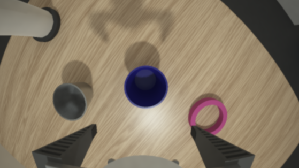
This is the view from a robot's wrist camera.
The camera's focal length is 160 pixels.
1. Estimate depth: the cup located at (146, 87). [mm]
362 mm
2. Check whether the distance from the camera to pixel (220, 119) exceeds 200 mm.
Yep
3. In this image, is pixel (292, 81) over 2200 mm away from the camera?
Nope
4. How far is the cup located at (146, 87) away from pixel (236, 92)? [mm]
241 mm
5. What's the camera's distance to pixel (159, 143)? [mm]
395 mm
